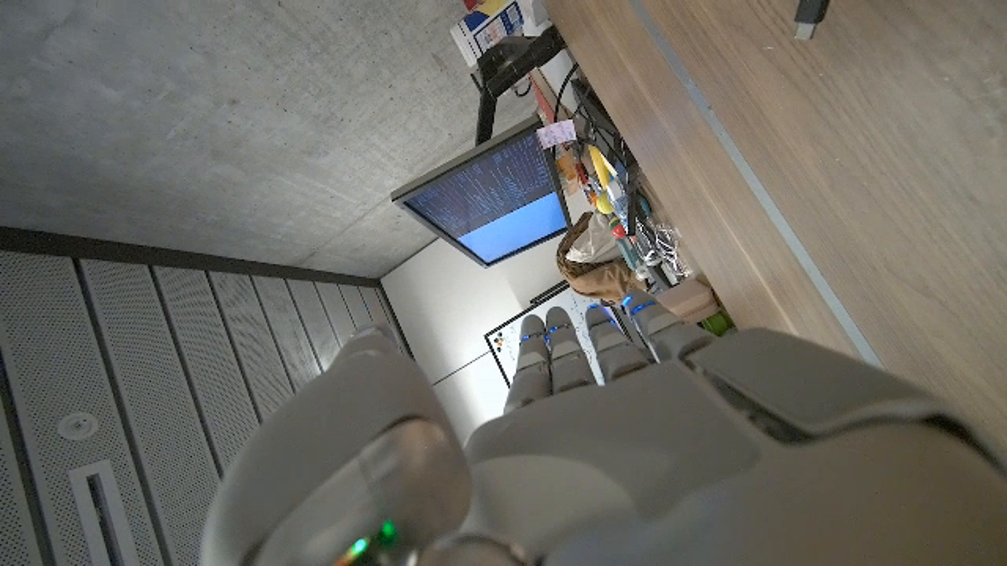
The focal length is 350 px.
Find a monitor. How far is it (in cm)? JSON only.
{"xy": [488, 202], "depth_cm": 94.6}
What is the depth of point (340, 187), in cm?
164.4
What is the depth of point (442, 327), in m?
2.61
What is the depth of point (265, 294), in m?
1.76
